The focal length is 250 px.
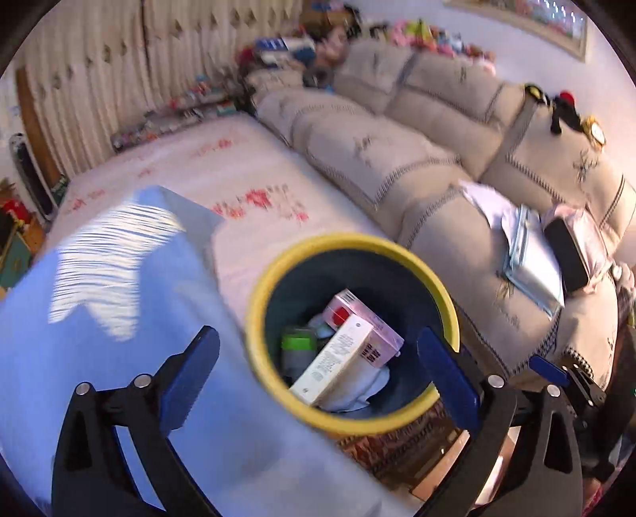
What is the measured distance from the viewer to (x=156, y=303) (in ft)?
0.568

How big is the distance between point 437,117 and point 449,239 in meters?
0.842

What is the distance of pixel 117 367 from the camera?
134 mm

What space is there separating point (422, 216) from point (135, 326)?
0.817 metres

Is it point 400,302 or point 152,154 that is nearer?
point 400,302

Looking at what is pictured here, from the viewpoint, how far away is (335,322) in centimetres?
33.8

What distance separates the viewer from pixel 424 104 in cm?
111.1

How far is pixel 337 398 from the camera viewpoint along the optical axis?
0.294 meters

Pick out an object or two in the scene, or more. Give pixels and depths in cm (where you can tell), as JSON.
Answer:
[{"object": "blue cloth", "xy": [99, 317]}, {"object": "cream box", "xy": [333, 362], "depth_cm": 25.0}]

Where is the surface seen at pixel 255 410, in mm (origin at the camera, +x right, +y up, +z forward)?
(-41, -101, 136)

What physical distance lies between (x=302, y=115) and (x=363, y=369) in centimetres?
134.0

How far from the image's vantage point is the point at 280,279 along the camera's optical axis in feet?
0.893

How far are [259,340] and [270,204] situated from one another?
94.8cm

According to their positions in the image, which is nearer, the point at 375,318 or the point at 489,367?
the point at 375,318

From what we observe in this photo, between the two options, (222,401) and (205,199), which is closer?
(222,401)

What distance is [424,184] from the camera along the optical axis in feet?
2.711

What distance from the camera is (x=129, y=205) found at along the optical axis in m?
0.220

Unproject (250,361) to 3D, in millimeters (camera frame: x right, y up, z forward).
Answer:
(-60, -92, 199)
